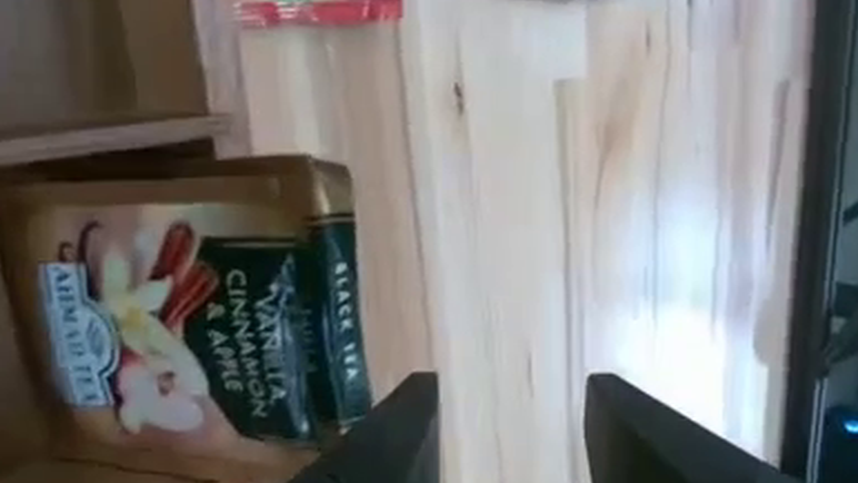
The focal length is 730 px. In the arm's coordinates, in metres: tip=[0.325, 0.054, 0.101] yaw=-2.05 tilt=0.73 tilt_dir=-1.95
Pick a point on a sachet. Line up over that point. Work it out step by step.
Sachet: pixel (185, 328)
Going straight down, the gripper lands at: (363, 323)
Gap right in the image: about -0.024 m
Gap up in the image: about -0.002 m
Image right, in the arm's axes = (cos(yaw), sin(yaw)) = (cos(-2.05), sin(-2.05)) = (-0.461, -0.887)
Image up, in the arm's axes = (-sin(yaw), cos(yaw)) = (0.887, -0.461)
Move = gap right * image right + gap up * image up = -0.024 * (-0.461, -0.887) + (-0.002) * (0.887, -0.461) = (0.009, 0.022) m
Goal = tip + move = (0.325, 0.054) + (0.009, 0.022) = (0.334, 0.076) m
Length of the move = sqrt(0.009^2 + 0.022^2) = 0.024 m
Lined up already (within 0.02 m)? 0.024 >= 0.02, so no
